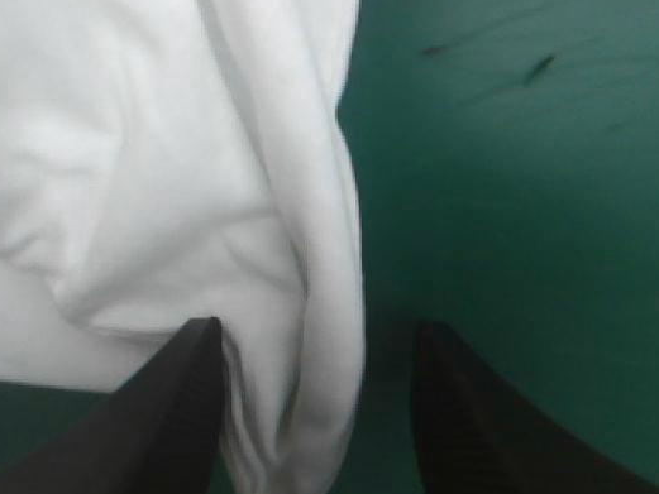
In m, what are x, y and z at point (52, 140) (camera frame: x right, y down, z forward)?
(-0.050, -0.019, 0.112)

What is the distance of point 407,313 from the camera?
0.425 ft

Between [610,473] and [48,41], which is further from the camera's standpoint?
[48,41]

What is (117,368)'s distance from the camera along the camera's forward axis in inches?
5.33

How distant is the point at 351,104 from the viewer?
11.2 centimetres

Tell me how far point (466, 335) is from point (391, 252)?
2.4 cm

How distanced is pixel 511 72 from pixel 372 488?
3.80 inches

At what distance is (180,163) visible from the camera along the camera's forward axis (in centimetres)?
11.1

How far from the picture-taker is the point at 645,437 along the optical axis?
13.9 centimetres

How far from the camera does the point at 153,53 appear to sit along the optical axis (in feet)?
0.349

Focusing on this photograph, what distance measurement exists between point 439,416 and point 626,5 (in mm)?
75

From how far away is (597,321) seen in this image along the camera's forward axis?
12.8 centimetres

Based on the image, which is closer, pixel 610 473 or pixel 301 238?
pixel 610 473

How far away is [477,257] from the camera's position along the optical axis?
12.4 centimetres

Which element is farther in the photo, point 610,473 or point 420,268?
point 420,268

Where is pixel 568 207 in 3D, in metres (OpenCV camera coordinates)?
(0.045, -0.007, 0.119)

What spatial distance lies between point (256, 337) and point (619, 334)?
0.237 feet

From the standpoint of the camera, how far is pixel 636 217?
0.392 ft

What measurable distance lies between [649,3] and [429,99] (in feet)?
0.127

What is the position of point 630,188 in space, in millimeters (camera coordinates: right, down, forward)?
(55, -11, 117)
